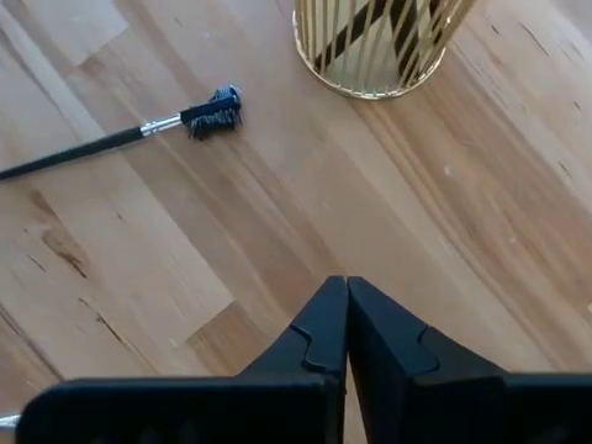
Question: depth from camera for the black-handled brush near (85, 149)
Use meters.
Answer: 0.201 meters

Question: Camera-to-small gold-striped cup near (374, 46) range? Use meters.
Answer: 0.153 meters

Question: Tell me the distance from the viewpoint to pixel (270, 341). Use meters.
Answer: 0.191 meters

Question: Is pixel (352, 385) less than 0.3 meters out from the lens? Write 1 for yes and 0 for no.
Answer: 1

